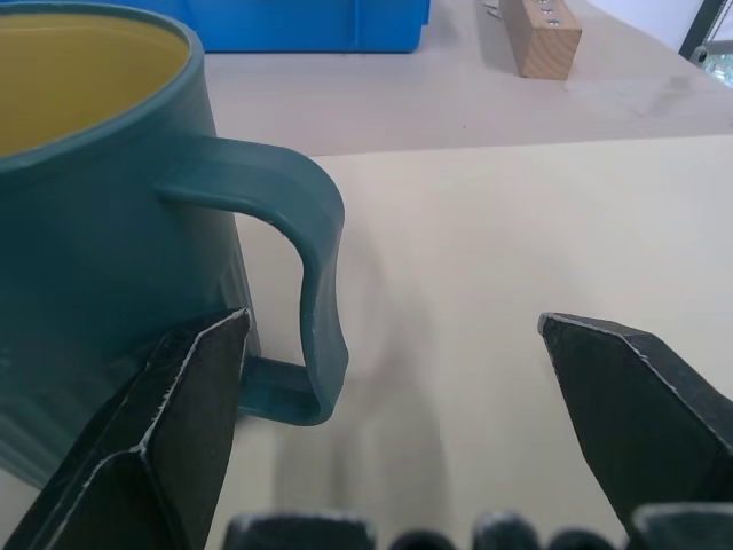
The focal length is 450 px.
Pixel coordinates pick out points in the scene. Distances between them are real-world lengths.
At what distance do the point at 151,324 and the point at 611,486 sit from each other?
0.09 m

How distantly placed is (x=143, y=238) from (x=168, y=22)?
0.05m

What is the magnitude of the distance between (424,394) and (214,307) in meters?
0.07

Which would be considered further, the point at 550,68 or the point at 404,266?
the point at 550,68

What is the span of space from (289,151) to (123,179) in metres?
0.03

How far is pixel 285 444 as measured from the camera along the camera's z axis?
0.415 feet

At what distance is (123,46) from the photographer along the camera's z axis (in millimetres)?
99

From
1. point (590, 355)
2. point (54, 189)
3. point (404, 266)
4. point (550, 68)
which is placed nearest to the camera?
point (54, 189)

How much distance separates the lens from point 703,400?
0.06m

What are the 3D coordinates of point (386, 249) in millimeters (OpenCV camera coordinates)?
(10, -10, 181)

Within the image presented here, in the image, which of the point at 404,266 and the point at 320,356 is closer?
the point at 320,356

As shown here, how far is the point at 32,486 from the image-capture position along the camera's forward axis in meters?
0.12

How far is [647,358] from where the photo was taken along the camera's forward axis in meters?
0.07

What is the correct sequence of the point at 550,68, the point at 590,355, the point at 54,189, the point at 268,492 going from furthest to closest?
the point at 550,68 > the point at 268,492 > the point at 590,355 > the point at 54,189

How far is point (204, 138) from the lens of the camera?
0.258 feet

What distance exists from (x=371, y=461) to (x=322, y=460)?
0.044 feet

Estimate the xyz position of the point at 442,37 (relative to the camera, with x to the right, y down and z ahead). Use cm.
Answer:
(6.8, -19.7, 37.3)

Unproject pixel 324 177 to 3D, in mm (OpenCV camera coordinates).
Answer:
(-7, -19, 90)

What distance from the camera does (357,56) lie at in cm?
34.0

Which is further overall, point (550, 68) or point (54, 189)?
point (550, 68)

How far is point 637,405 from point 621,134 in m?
0.25

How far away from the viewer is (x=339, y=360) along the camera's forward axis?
11.5cm

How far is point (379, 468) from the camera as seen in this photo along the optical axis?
0.12 metres
